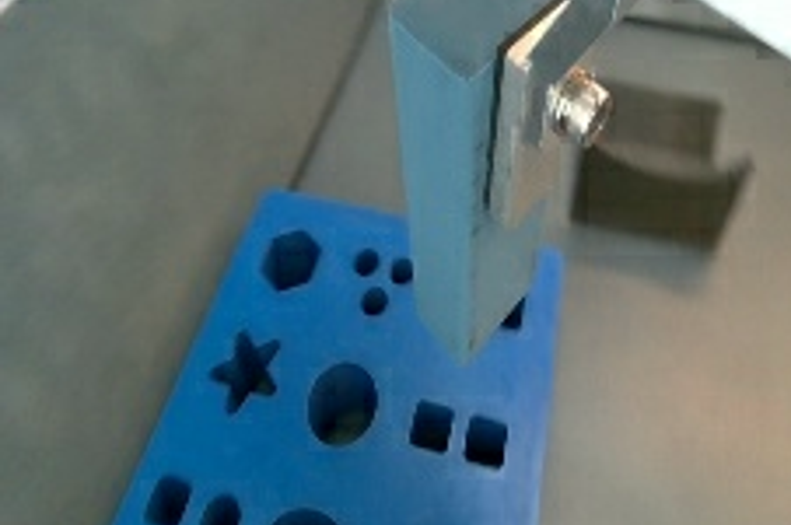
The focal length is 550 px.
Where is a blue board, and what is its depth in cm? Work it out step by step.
Location: (323, 495)
Edges: (165, 410), (537, 495)
Apparent size = sqrt((537 - 165)^2 + (495 - 410)^2) = 382 px
True size ≈ 22.6 cm
Depth = focal length * true size / apparent size = 550 * 22.6 / 382 = 32.5 cm
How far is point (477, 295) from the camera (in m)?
0.177
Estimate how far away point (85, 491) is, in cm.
32.9
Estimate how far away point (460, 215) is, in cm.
15.0
